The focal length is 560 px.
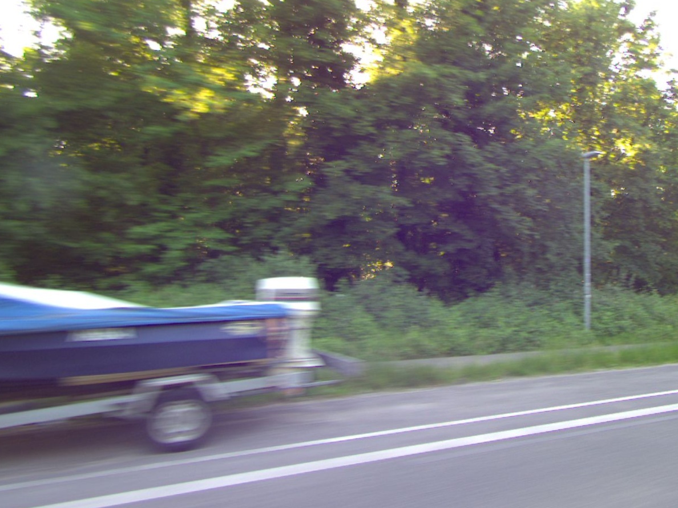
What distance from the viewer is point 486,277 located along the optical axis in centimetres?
2097

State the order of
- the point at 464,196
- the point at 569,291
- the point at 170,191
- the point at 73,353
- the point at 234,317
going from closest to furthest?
1. the point at 73,353
2. the point at 234,317
3. the point at 569,291
4. the point at 464,196
5. the point at 170,191

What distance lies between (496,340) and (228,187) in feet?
31.9

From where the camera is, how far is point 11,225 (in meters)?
12.9

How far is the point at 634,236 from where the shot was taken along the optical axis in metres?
25.7

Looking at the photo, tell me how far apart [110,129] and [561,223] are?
48.4ft

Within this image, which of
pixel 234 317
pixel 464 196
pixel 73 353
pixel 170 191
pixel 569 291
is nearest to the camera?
pixel 73 353

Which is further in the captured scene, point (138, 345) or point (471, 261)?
point (471, 261)

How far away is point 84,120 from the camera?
1637cm

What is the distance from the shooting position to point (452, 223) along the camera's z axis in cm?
1761

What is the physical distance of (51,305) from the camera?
17.2 feet

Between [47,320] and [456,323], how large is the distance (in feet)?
34.7

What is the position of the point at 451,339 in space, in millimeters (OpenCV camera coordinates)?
(2687, 1960, 13125)

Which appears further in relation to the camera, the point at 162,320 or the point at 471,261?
the point at 471,261

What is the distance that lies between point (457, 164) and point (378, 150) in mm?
2518

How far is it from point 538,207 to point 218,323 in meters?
15.8

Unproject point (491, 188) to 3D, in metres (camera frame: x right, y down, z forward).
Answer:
(4.49, -1.85, 16.06)

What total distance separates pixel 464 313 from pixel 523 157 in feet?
16.6

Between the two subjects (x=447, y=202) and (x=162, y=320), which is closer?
(x=162, y=320)

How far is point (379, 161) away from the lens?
15714mm

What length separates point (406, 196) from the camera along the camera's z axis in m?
17.5

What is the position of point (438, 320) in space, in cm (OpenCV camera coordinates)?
(252, 163, 1402)

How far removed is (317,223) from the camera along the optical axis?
55.4 ft
